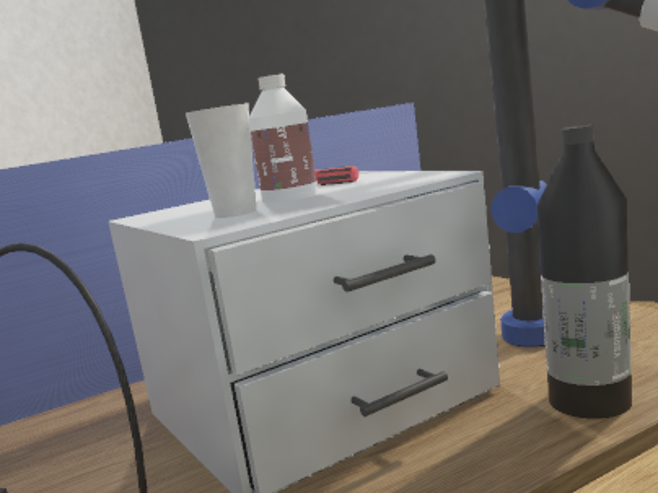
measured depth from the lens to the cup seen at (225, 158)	0.67 metres.
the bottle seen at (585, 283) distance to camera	0.67 metres.
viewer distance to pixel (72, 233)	1.08 metres.
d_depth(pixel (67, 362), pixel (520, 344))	0.18 metres.
